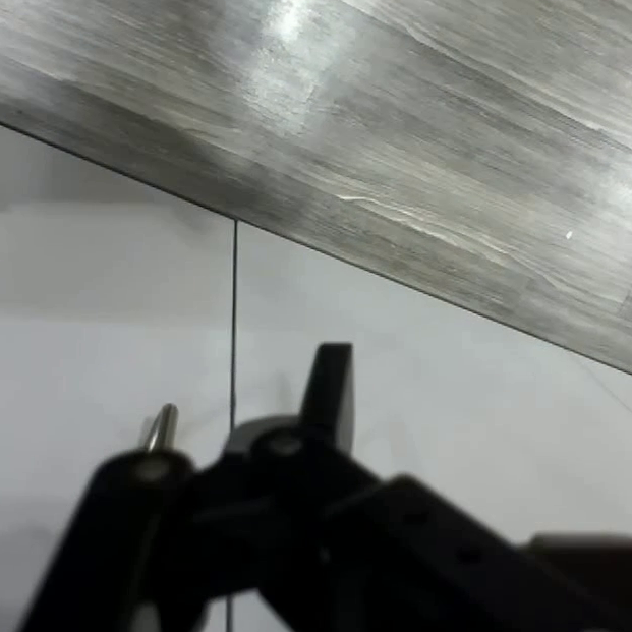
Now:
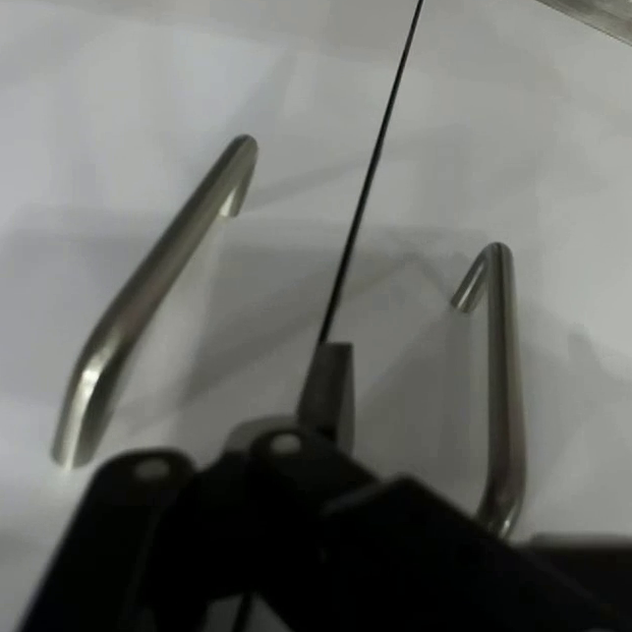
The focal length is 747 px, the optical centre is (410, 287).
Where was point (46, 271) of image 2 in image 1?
[54, 508]
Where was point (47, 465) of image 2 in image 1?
hidden
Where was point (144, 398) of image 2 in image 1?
hidden
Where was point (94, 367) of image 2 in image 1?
hidden
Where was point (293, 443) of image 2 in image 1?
on the gripper
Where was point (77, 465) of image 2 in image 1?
hidden
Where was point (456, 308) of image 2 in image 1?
hidden
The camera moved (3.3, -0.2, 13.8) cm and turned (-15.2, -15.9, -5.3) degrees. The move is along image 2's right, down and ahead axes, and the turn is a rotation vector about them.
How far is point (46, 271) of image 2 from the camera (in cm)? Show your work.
Same point in image 1: (54, 508)
Lens distortion: small
With the camera's turn undone = (54, 508) rotated by (15.2, 15.9, 5.3) degrees = (285, 273)
Parallax in x = 285 − 46 = 239 px
Pixels from centre = 285 − 410 = -125 px
Depth = (focal length × move right − pixels from centre × move ahead) / parallax = (747 × 3.3 − (-125) × 13.8) / 239 = (2465.1 − (-1725)) / 239 = 4190.1 / 239 = 17.5 cm
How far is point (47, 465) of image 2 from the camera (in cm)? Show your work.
Same point in image 1: hidden, so can't triangulate
Depth by eye ≈ 14.0 cm
